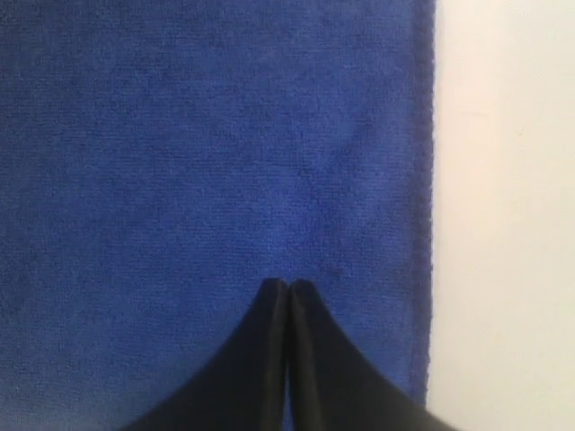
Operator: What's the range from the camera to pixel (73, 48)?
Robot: About 146mm.
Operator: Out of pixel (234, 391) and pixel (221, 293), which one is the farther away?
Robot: Pixel (221, 293).
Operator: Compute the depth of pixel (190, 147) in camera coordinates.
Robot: About 145mm.
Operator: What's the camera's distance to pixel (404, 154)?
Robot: About 141mm.
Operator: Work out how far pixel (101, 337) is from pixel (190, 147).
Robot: About 70mm.
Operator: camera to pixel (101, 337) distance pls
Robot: About 149mm.
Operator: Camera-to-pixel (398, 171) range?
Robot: About 141mm.
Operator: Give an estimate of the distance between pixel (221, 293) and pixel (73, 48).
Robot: About 94mm.
